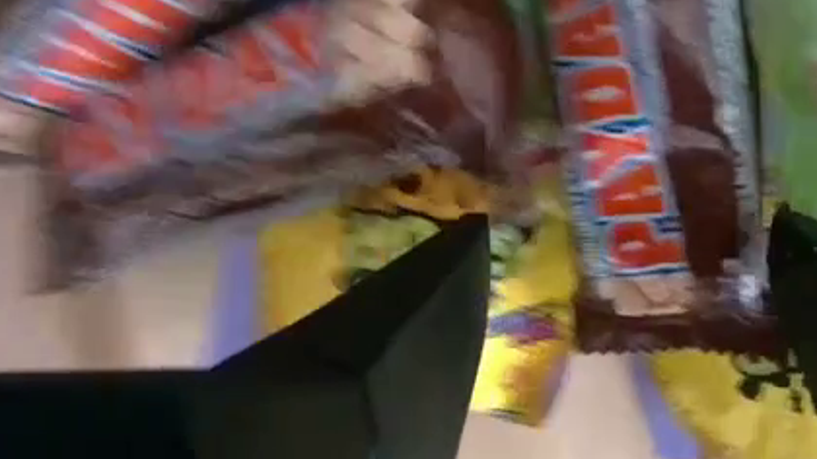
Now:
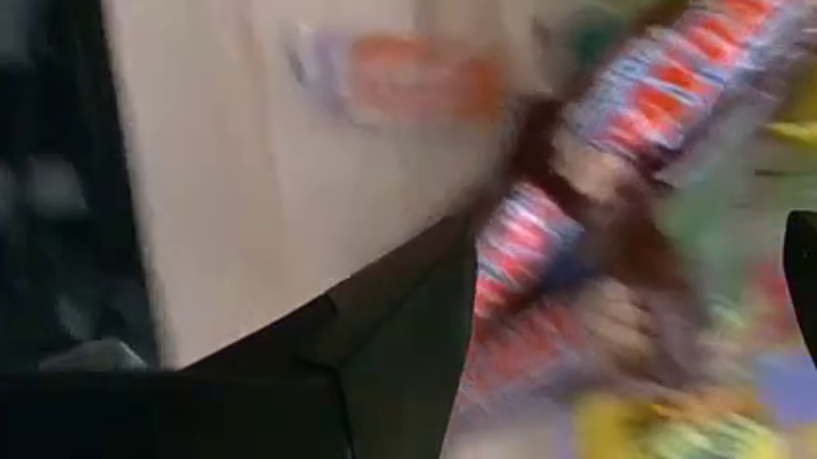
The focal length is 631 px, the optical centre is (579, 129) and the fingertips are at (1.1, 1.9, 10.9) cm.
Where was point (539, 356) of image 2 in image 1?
[258, 88]
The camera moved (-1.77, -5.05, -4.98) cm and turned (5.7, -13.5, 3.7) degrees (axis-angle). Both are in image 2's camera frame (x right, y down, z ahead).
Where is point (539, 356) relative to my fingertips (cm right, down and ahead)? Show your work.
Same point in image 1: (258, 88)
Lens distortion: small
Without the rotation = (258, 88) rotated by (-5.7, 13.5, -3.7) degrees = (428, 166)
Disparity in y = 166 - 356 = -190 px
Pixels from centre = 166 - 129 = 37 px
Depth = (focal length * move down - pixels from centre * move ahead) / disparity = (631 * (-5.05) - 37 * (-4.98)) / (-190) = (-3186.55 - (-184.26)) / (-190) = -3002.29 / (-190) = 15.8 cm
Right of the camera = (x - centre x) * depth / focal length = (539 - 579) * 15.8 / 631 = -1.0 cm
Down from the camera = (y - centre y) * depth / focal length = (356 - 129) * 15.8 / 631 = 5.7 cm
Offset = (right, down, depth) - fingertips = (-1.0, 5.7, 15.8) - (1.1, 1.9, 10.9) = (-2.1, 3.8, 4.9) cm
Between the fingers? no
